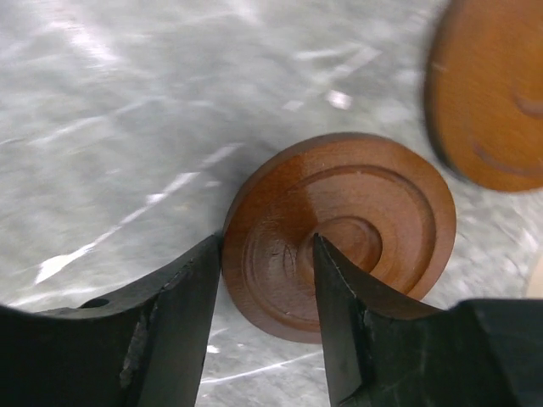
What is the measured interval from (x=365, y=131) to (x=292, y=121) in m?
0.031

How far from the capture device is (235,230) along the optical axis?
0.468 ft

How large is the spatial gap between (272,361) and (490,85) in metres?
0.174

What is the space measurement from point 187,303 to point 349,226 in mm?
83

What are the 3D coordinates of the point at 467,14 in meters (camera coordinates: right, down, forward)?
(0.068, -0.067, 0.119)

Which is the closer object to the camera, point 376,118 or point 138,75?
point 138,75

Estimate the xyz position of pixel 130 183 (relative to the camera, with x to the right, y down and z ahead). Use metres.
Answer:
(-0.059, -0.007, 0.134)

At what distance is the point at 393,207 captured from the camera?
15.0 cm

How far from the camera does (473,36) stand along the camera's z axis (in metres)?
0.123

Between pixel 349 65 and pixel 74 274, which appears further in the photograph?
pixel 74 274

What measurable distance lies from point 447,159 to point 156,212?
13.0cm

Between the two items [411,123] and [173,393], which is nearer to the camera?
[173,393]

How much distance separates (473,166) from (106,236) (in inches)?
6.36

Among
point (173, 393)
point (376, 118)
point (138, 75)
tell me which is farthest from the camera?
point (376, 118)

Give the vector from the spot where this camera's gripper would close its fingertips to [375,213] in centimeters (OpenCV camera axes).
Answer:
(4.9, -1.3, 0.1)

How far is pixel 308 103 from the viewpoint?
131mm

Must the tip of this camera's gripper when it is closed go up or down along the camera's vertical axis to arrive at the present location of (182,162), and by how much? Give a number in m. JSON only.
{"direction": "up", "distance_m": 0.034}

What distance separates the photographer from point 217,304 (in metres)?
0.167

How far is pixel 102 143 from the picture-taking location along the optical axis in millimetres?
126

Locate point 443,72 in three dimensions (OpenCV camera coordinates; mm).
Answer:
(63, -49, 126)

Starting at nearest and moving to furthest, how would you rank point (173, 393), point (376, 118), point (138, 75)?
point (173, 393), point (138, 75), point (376, 118)

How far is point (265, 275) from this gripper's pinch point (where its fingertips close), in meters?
0.017

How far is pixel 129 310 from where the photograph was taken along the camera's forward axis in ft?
0.217

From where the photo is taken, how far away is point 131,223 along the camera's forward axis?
0.463ft

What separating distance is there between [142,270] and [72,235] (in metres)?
0.033

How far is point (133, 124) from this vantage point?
4.90 inches

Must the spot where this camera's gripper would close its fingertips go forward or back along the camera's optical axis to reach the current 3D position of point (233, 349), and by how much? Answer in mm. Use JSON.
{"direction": "forward", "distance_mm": 33}
